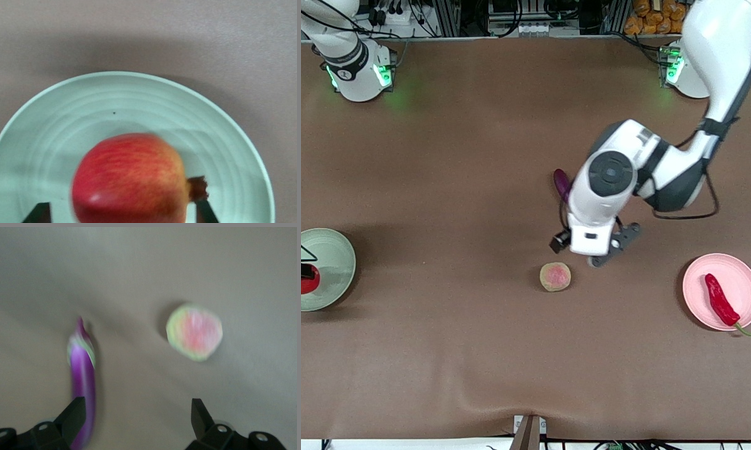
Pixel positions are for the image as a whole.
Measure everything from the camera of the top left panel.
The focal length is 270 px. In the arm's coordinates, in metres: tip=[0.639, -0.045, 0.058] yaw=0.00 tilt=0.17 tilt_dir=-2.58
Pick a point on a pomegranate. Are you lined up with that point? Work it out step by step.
Pomegranate: at (130, 190)
Where the gripper would land: (124, 216)
Error right in the picture ~ 0.006 m
Error up in the picture ~ 0.022 m
Picture right, in the arm's axes = (cos(yaw), sin(yaw)) = (cos(0.00), sin(0.00)) = (1.000, 0.000)
Picture up, in the arm's axes = (-sin(yaw), cos(yaw)) = (0.000, 1.000)
Move = error right * picture right + error up * picture up = 0.006 * (1.000, 0.000) + 0.022 * (0.000, 1.000) = (0.006, 0.022) m
Goal = tip + move = (0.639, -0.045) + (0.006, 0.022) = (0.645, -0.023) m
Distance to move = sqrt(0.006**2 + 0.022**2) = 0.023 m
Lined up (within 0.02 m)? 0.023 >= 0.02, so no
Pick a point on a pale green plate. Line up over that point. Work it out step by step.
Pale green plate: at (43, 131)
Where the gripper would land: (124, 216)
Error right in the picture ~ -0.076 m
Error up in the picture ~ 0.038 m
Picture right, in the arm's axes = (cos(yaw), sin(yaw)) = (cos(0.00), sin(0.00)) = (1.000, 0.000)
Picture up, in the arm's axes = (-sin(yaw), cos(yaw)) = (0.000, 1.000)
Move = error right * picture right + error up * picture up = -0.076 * (1.000, 0.000) + 0.038 * (0.000, 1.000) = (-0.076, 0.038) m
Goal = tip + move = (0.639, -0.045) + (-0.076, 0.038) = (0.563, -0.007) m
Distance to move = sqrt((-0.076)**2 + 0.038**2) = 0.085 m
Lined up before moving (within 0.02 m)? 0.085 >= 0.02, so no
